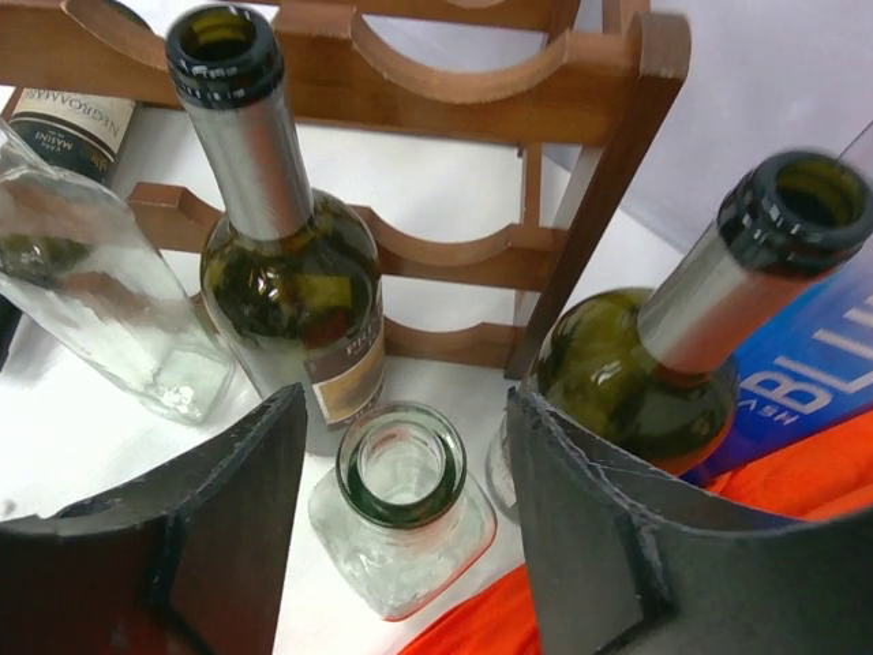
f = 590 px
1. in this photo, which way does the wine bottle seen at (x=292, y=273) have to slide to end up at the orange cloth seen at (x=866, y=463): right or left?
right
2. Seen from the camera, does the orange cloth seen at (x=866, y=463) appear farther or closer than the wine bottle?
farther
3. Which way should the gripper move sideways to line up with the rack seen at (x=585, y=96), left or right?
right
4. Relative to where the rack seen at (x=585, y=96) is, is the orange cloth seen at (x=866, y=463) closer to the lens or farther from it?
farther
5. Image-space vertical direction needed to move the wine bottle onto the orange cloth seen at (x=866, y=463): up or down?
down
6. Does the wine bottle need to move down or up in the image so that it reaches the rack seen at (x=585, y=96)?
up
